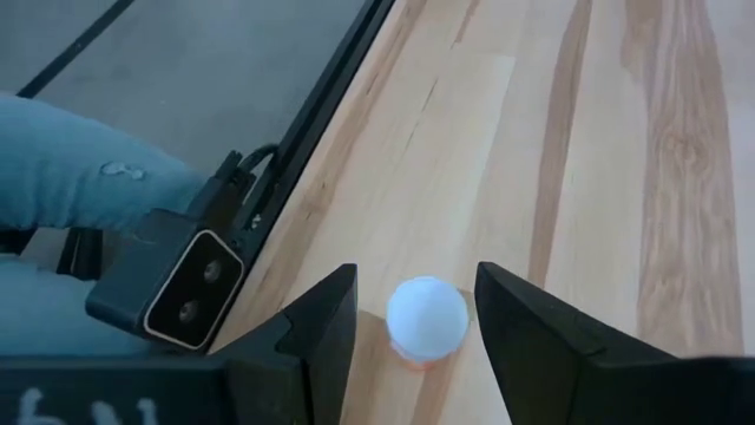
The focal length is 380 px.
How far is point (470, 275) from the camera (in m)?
0.19
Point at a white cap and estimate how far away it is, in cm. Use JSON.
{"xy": [428, 318], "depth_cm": 12.2}
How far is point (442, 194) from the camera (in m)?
0.21
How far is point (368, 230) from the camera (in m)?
0.20
